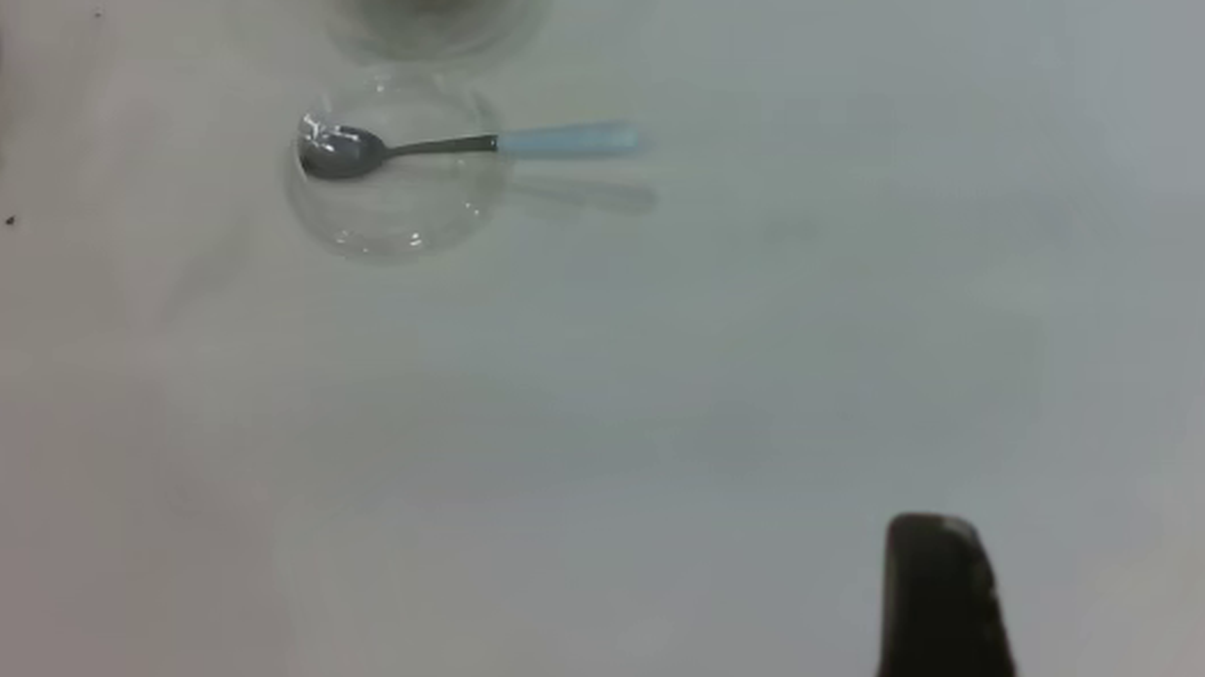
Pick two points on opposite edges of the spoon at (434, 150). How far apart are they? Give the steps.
Physical size ≈ 13.5 cm
Edge pixels: (298, 152), (634, 149)
Size in pixels = √((634 - 298)² + (152 - 149)²) = 336 px
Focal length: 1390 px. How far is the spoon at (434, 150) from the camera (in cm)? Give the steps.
Distance from the camera = focal length · physical size / size in pixels = 1390 · 13.5 / 336 = 55.8 cm
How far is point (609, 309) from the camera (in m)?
0.53
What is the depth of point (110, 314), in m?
0.53
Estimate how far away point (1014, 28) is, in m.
0.60
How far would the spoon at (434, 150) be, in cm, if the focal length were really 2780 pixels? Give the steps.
Distance from the camera = focal length · physical size / size in pixels = 2780 · 13.5 / 336 = 111.7 cm
